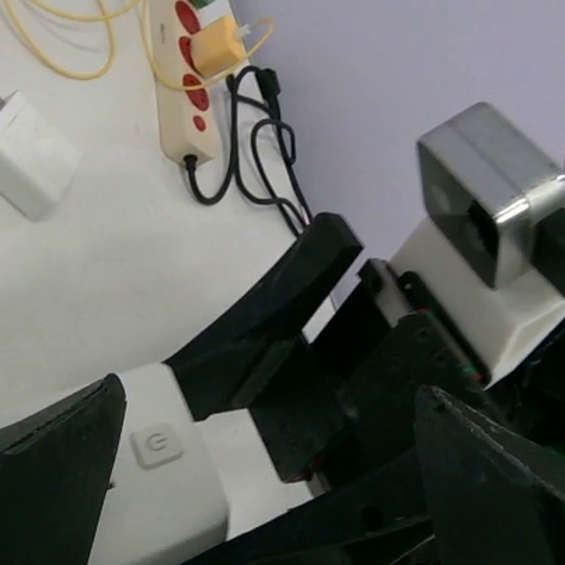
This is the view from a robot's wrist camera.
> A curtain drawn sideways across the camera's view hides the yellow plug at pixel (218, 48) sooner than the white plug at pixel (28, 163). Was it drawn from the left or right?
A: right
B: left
A
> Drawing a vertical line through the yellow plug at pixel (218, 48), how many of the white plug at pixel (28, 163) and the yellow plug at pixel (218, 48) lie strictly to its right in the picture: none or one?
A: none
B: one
A
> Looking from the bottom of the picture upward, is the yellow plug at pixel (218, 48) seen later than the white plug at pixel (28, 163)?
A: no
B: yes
B
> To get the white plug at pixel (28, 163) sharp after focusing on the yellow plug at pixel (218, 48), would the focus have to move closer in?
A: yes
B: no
A
